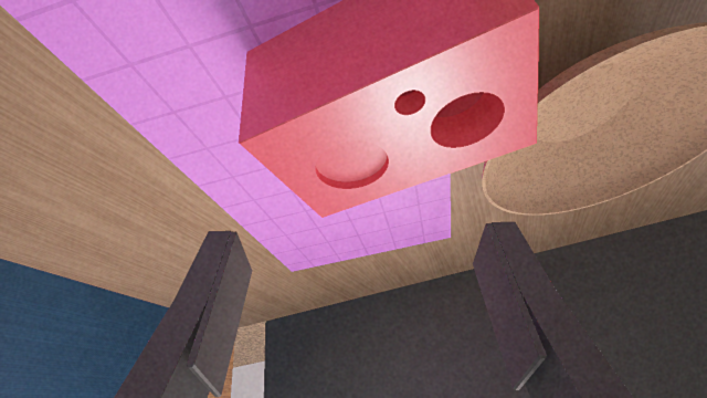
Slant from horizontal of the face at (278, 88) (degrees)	90 deg
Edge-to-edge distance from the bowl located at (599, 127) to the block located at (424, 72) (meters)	0.008 meters
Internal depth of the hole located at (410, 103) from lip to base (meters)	0.013 meters
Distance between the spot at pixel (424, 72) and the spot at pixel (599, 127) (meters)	0.225 meters
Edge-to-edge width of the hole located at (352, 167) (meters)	0.038 meters
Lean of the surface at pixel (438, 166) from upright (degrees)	90 deg
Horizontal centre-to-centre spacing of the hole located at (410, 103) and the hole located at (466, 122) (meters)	0.032 meters
